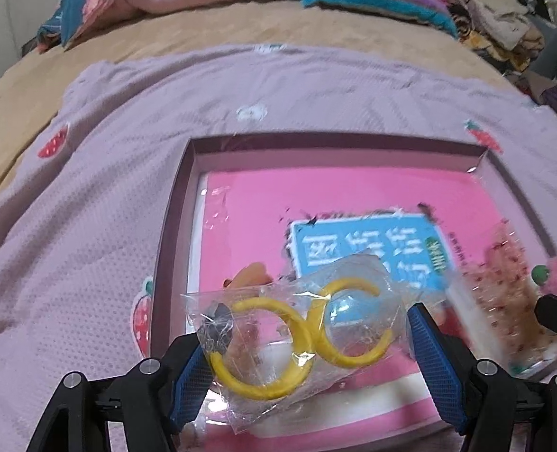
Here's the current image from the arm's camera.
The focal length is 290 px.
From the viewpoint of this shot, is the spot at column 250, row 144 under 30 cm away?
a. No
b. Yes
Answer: b.
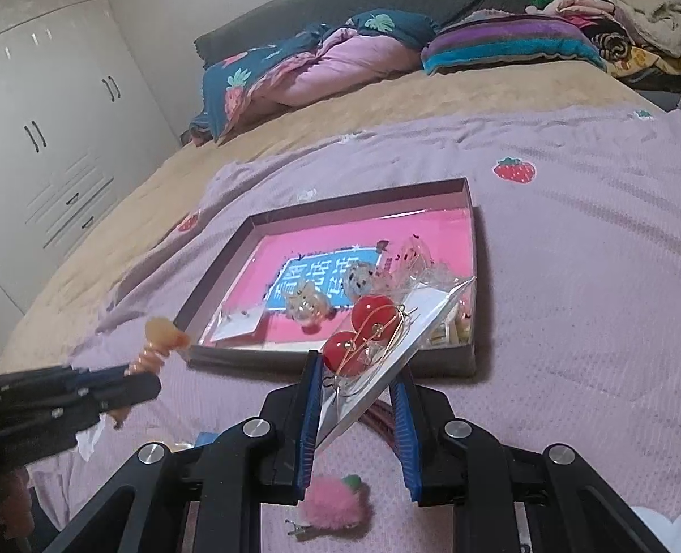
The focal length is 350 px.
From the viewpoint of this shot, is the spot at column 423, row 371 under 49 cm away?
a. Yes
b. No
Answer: a.
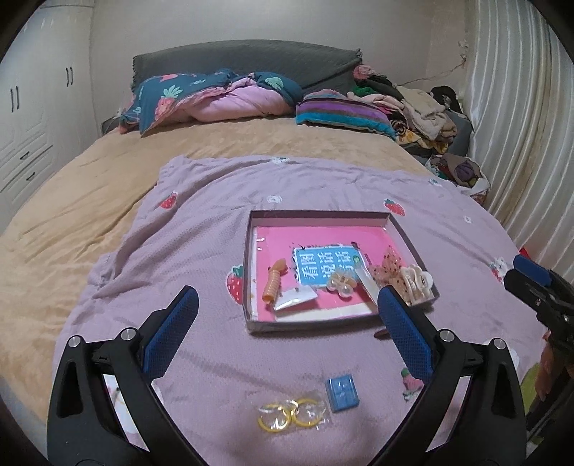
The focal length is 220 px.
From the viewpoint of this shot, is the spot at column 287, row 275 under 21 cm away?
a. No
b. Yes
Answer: a.
